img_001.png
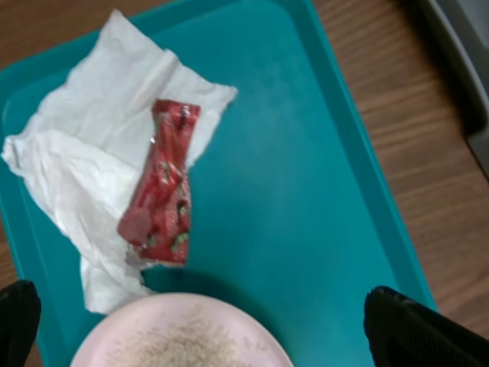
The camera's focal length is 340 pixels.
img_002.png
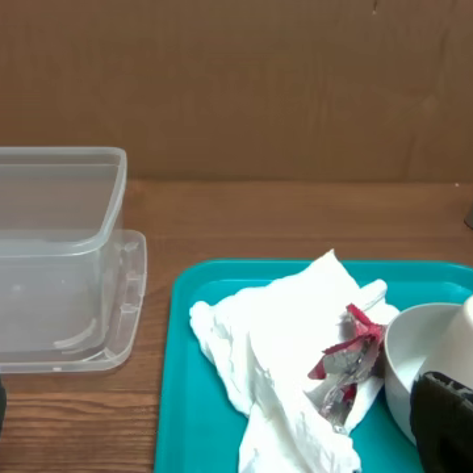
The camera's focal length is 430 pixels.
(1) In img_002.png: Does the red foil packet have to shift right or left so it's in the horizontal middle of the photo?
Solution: left
